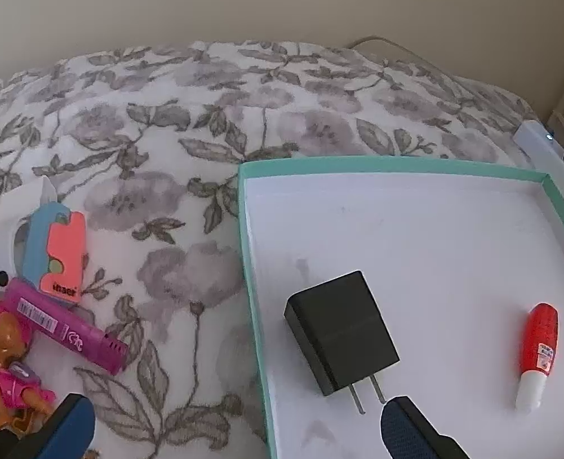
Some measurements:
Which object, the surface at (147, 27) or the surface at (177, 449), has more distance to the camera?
the surface at (147, 27)
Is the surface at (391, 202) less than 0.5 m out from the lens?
yes
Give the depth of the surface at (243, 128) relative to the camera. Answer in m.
about 0.287 m
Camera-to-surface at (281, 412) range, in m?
about 0.157 m
